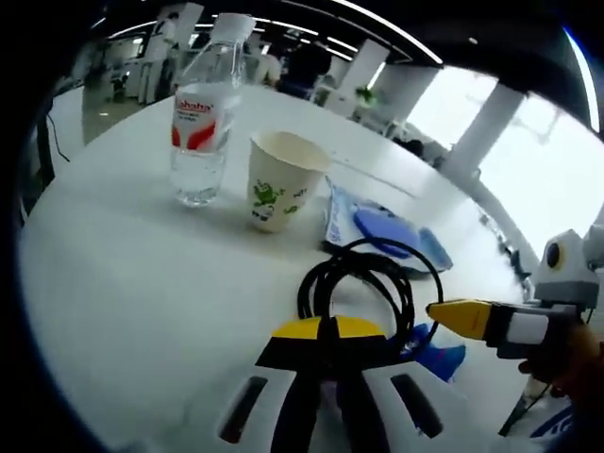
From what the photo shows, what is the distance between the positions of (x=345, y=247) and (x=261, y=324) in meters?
0.12

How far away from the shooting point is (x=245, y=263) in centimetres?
16.1

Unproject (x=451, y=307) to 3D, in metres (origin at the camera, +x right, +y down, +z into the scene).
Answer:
(0.086, 0.050, 0.107)

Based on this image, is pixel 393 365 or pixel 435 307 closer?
pixel 393 365

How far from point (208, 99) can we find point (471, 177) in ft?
5.87

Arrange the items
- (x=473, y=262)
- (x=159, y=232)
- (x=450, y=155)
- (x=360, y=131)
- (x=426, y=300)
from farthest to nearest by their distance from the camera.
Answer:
1. (x=450, y=155)
2. (x=360, y=131)
3. (x=473, y=262)
4. (x=426, y=300)
5. (x=159, y=232)

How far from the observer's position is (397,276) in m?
0.19

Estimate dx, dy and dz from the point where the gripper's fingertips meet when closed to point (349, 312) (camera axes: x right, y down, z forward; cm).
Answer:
(2.8, 2.2, 4.7)

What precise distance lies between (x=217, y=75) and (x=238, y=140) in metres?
0.21

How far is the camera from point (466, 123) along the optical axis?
2217mm

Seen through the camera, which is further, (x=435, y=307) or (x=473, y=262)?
(x=473, y=262)

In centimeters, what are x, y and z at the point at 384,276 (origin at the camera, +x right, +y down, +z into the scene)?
(7.2, 5.0, 21.8)

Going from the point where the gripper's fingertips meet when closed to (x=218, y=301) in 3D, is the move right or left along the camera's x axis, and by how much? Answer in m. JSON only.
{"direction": "left", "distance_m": 0.074}

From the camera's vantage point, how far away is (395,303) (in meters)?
0.19

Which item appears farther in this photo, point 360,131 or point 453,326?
point 360,131

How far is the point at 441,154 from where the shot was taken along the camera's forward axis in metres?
2.28

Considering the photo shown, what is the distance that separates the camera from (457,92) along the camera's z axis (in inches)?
91.51

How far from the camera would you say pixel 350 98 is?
8.174 ft

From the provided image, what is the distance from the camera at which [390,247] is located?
24.1 cm

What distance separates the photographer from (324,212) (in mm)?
255

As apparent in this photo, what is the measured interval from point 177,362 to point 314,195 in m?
0.25

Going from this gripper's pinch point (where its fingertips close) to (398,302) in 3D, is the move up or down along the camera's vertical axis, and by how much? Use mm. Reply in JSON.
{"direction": "down", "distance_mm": 26}

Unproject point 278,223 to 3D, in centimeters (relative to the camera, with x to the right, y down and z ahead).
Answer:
(-4.0, -0.9, 18.5)

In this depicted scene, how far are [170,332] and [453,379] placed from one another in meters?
0.29

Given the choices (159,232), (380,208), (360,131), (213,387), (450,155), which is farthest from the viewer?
(450,155)

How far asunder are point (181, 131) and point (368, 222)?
23.5cm

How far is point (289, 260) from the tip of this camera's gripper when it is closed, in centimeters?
7.0
